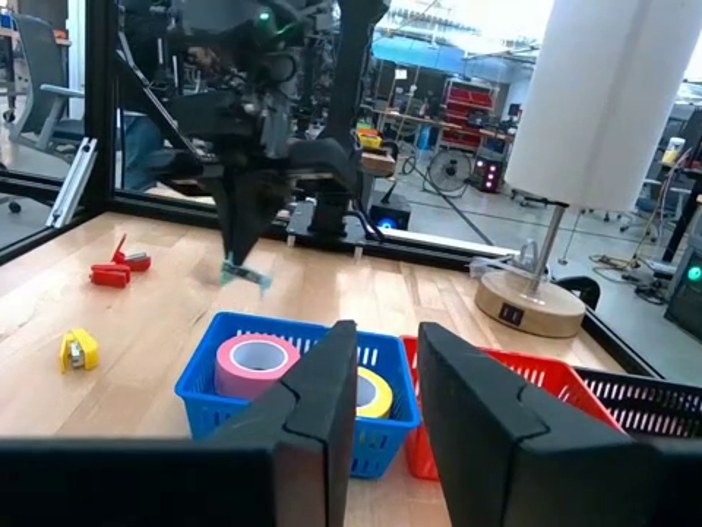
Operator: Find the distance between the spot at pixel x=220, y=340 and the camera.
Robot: 37.0 cm.
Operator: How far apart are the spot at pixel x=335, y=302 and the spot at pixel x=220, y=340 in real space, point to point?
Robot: 22.6 cm.
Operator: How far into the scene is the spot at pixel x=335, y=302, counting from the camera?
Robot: 58.0 cm.
